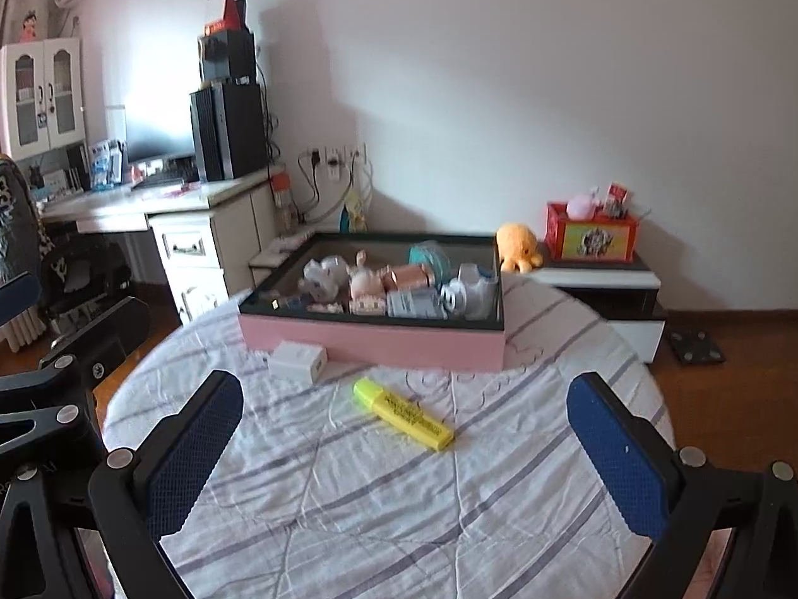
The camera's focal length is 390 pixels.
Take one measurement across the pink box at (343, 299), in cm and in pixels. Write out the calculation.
Physical size: about 29.2 cm
Edges: (249, 297), (503, 304)
Apparent size = sqrt((503 - 249)^2 + (304 - 297)^2) = 254 px
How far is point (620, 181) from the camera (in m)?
1.38
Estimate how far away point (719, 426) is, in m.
0.95
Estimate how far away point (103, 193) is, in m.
1.59
